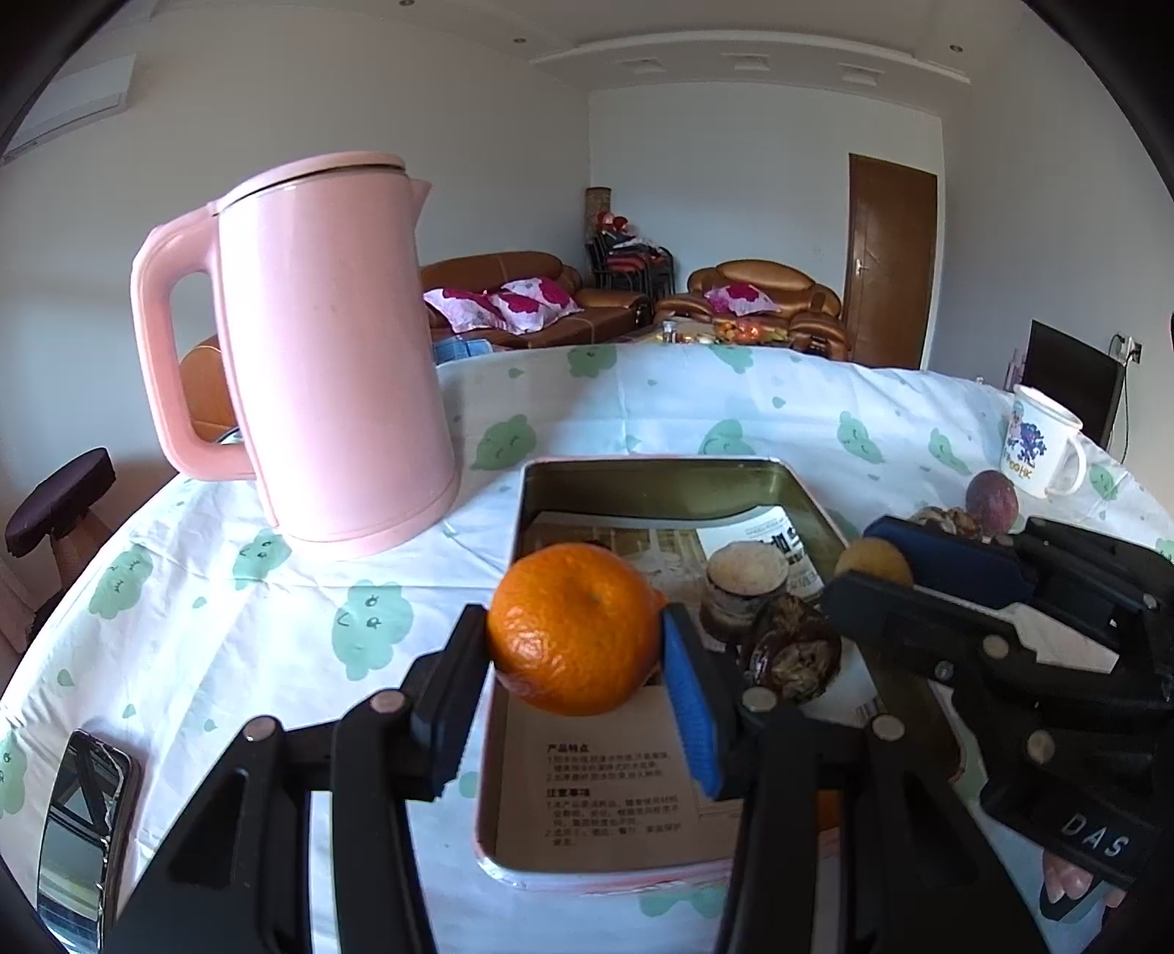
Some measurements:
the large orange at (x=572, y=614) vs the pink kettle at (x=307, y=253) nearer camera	The large orange
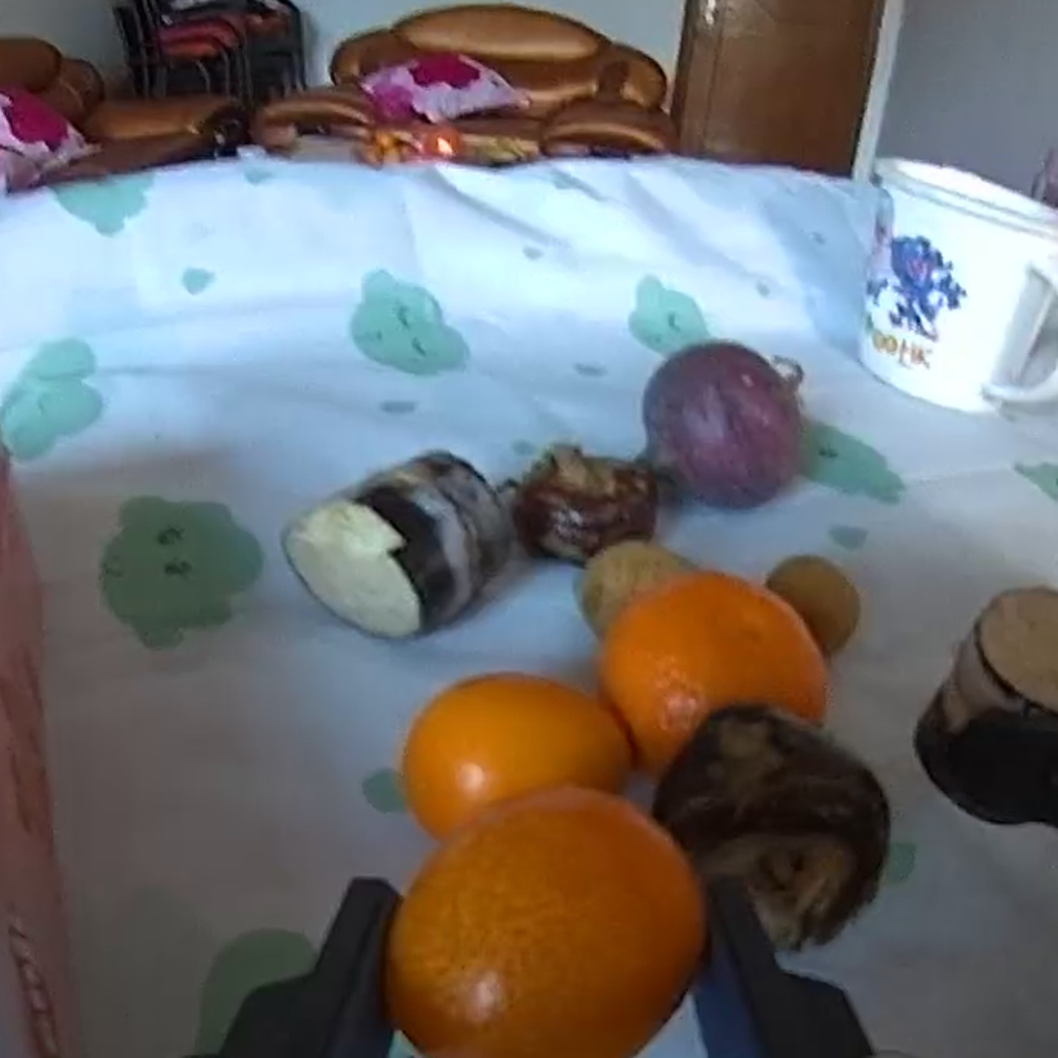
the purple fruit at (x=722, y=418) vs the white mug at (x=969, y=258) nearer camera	The purple fruit
